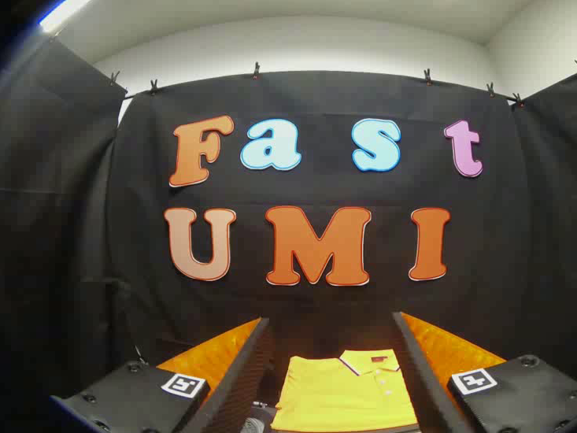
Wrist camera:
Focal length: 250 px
Compare the depth of the spot at pixel column 413, row 45 and the black cloth wall at column 310, row 301; which is closer to the camera? black cloth wall at column 310, row 301
What depth does the camera see the spot at pixel column 231, row 152 at (centimeters)? Number only. 98.9
How far into the scene is the spot at pixel column 370, row 169, counting from the camera (centimeters)? Number only. 91.8
Please report the distance between the lens and the spot at pixel column 502, row 215. Answer in centimeters. Number only. 83.3
is the spot at pixel column 462, row 256 further away than 40 centimetres from cam Yep.
Could you estimate how far the spot at pixel column 237, row 186 is from the camera (centimeters)? Number only. 96.8
How far is the spot at pixel column 231, row 152 from the black cloth wall at column 310, row 301 (centimeters)? Number only. 73.2
